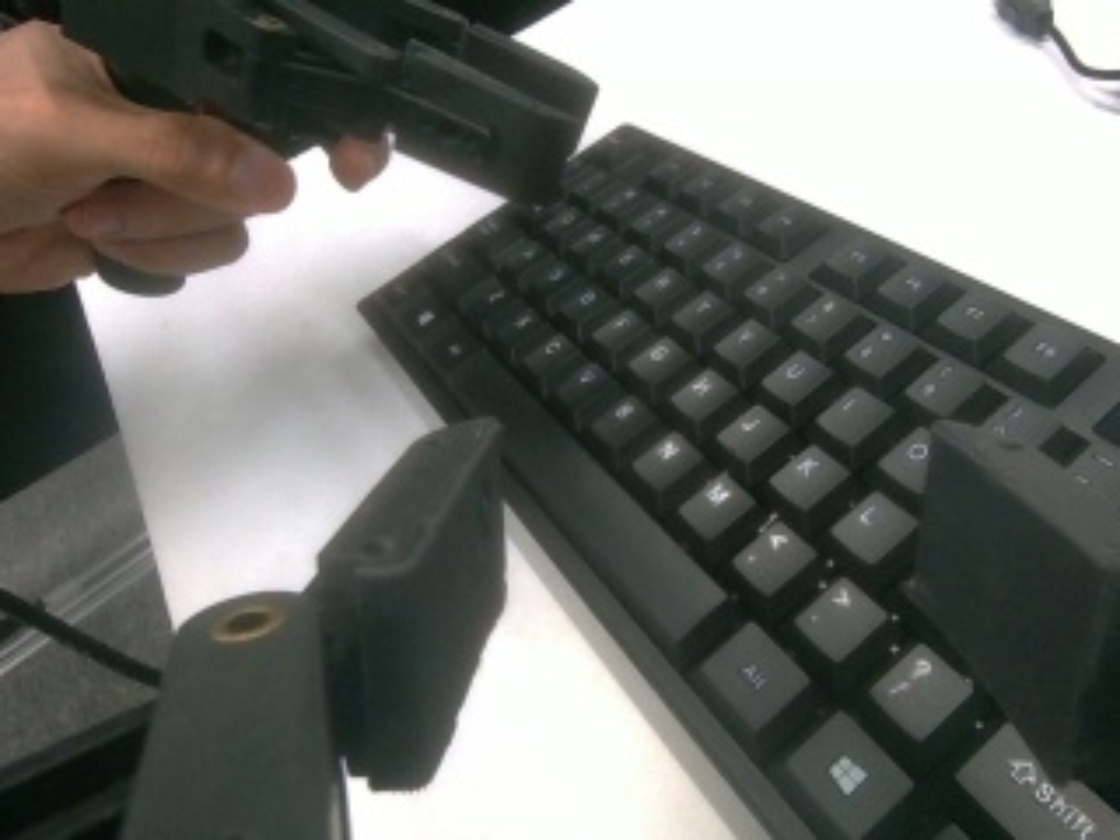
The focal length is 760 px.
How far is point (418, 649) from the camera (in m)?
0.070
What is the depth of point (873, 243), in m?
0.213
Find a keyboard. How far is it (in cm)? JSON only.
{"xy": [719, 355], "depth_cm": 20.1}
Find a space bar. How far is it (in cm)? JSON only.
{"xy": [673, 596], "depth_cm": 16.1}
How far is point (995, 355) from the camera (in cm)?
18.0
